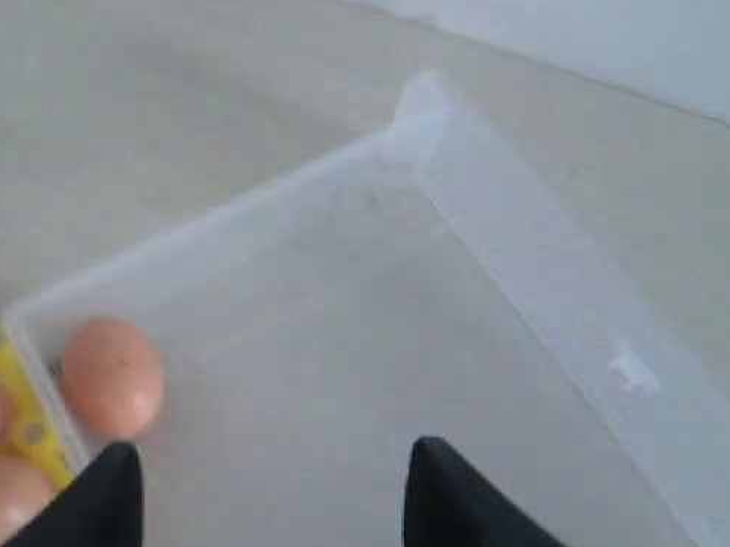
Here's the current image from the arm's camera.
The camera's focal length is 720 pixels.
what's the side-to-side gap from the fingers to the lone egg at (114, 375)
[centimeters] Count right as positive.
-6.5
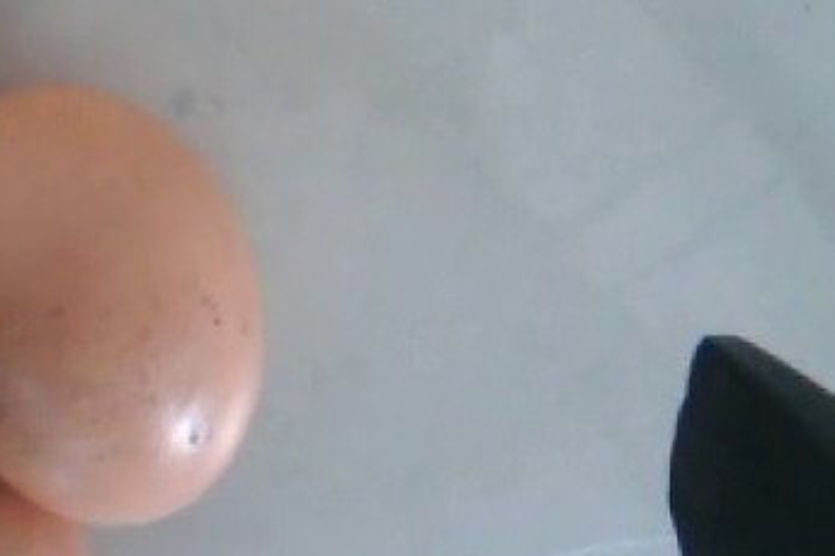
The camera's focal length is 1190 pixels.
what's the side-to-side gap from the fingers to the speckled egg at (86, 304)
[centimeters] Count right as positive.
-1.7
